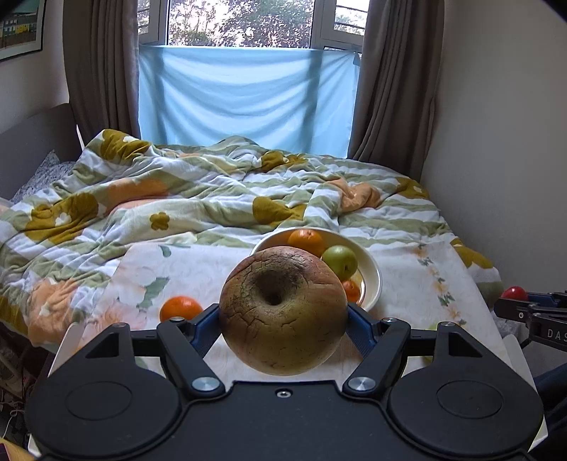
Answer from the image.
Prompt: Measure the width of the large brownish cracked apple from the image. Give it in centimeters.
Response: 6.1 cm.

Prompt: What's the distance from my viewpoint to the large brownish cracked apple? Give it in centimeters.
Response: 11.5 cm.

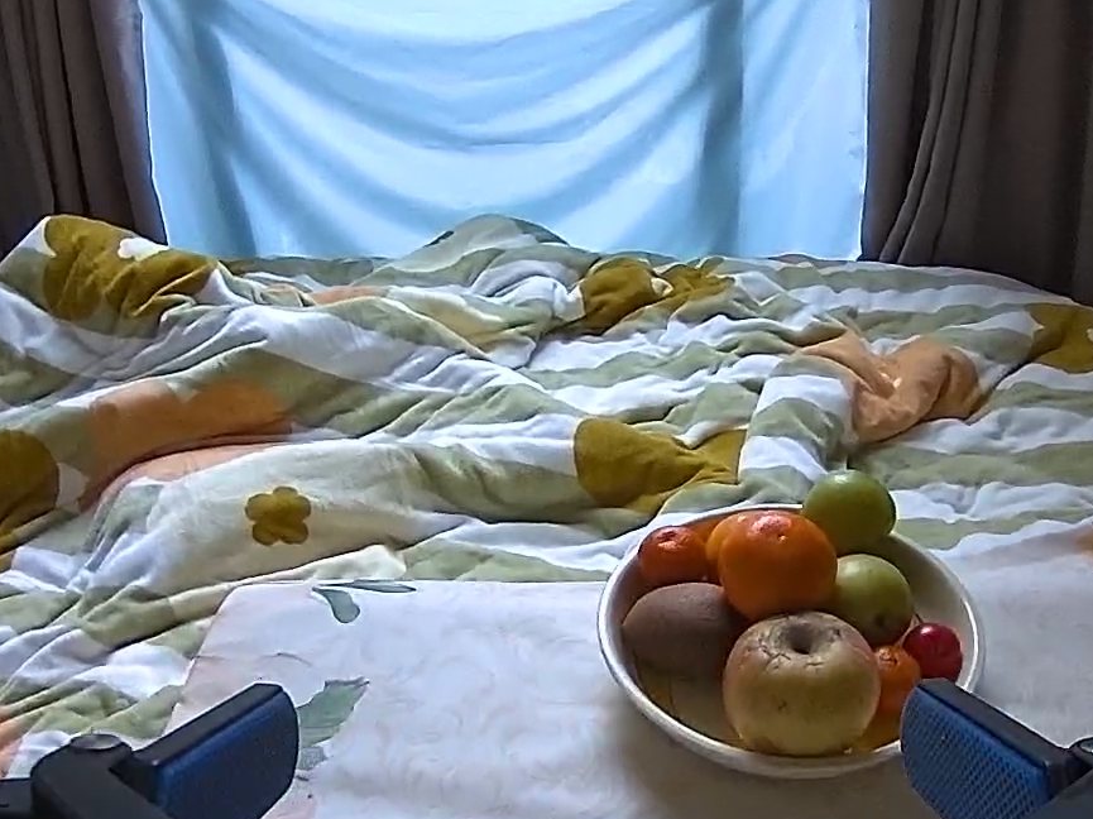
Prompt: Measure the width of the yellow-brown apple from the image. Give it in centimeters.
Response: 7.0 cm.

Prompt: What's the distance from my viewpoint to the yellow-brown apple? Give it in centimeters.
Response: 38.6 cm.

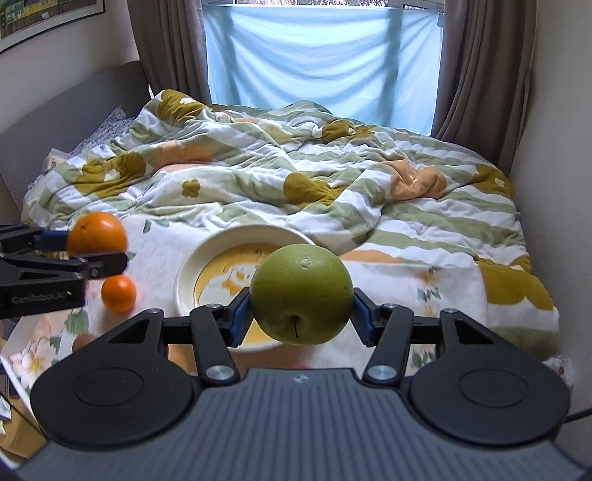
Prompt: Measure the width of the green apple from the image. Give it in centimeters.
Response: 4.6 cm.

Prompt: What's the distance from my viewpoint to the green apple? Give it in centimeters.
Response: 10.9 cm.

